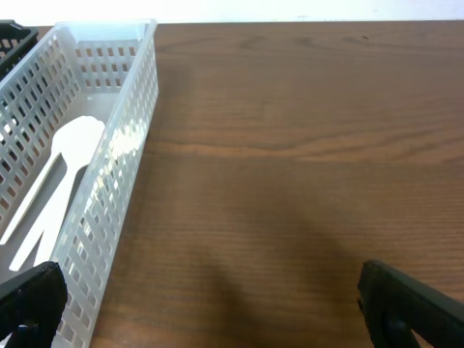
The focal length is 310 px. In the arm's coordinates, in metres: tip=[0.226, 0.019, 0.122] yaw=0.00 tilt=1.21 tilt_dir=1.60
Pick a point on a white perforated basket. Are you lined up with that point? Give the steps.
White perforated basket: at (85, 73)
Going straight down, the gripper lands: below the image
Offset right in the image ≈ -0.160 m
Offset up in the image ≈ 0.321 m
Image right, in the arm's axes = (cos(yaw), sin(yaw)) = (cos(0.00), sin(0.00)) = (1.000, 0.000)
Image up, in the arm's axes = (-sin(yaw), cos(yaw)) = (0.000, 1.000)
Move = offset right * image right + offset up * image up = -0.160 * (1.000, 0.000) + 0.321 * (0.000, 1.000) = (-0.160, 0.321) m
Goal = tip + move = (0.226, 0.019) + (-0.160, 0.321) = (0.066, 0.340) m
Distance to move = sqrt((-0.160)^2 + 0.321^2) = 0.359 m
Lined up (within 0.02 m)? 0.359 >= 0.02, so no
